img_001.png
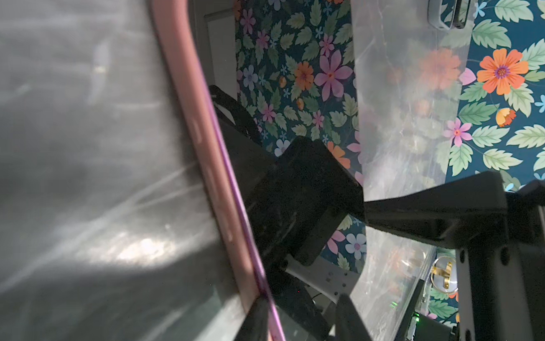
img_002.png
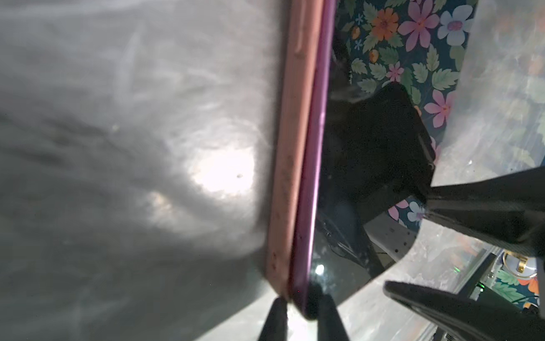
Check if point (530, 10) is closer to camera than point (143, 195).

nope

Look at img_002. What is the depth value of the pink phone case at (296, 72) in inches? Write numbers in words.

three inches

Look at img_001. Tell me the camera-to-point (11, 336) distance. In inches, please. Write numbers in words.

two inches

